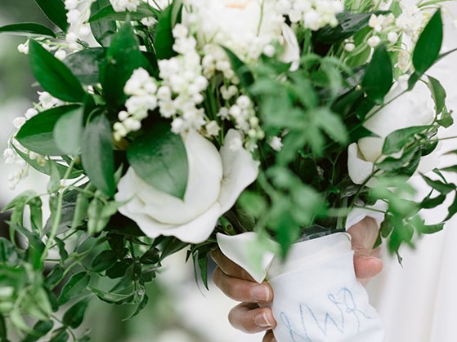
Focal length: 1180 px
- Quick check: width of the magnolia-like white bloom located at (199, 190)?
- 8.8 centimeters.
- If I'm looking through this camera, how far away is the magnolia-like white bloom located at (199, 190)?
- 77.4 centimeters.
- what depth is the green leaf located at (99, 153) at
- 75.0 centimeters.
